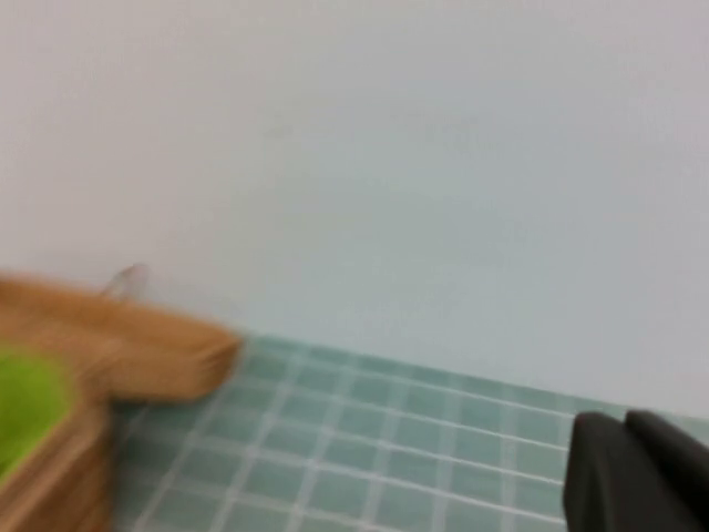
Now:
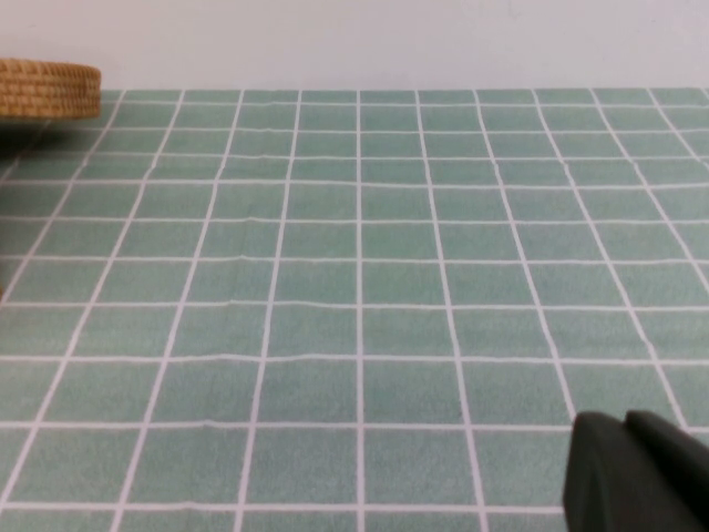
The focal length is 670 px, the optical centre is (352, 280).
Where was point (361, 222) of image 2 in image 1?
out of view
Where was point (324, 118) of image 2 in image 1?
[422, 400]
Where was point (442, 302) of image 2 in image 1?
out of view
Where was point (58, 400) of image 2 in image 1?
out of view
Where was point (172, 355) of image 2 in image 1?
out of view
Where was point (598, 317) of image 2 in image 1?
out of view
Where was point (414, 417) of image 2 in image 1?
out of view
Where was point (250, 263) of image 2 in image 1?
out of view
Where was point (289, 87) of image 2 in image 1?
[396, 357]
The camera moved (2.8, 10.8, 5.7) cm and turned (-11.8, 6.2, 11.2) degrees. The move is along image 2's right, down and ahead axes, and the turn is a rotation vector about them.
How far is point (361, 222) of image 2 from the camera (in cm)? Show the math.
Same point in image 1: out of view, so can't triangulate
Depth by eye ≈ 43.3 cm
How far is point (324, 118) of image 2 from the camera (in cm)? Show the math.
Same point in image 1: (422, 400)
Lens distortion: small
Corrected for the turn = (422, 400) rotated by (11.8, -6.2, -11.2) degrees = (357, 253)
Shift in y = 253 - 118 = 135 px
Pixels from centre = 253 - 280 = -27 px
Depth = (focal length * move down - pixels from centre * move ahead) / shift = (670 * 10.8 - (-27) * 5.7) / 135 = (7236 - (-153.9)) / 135 = 7389.9 / 135 = 54.7 cm
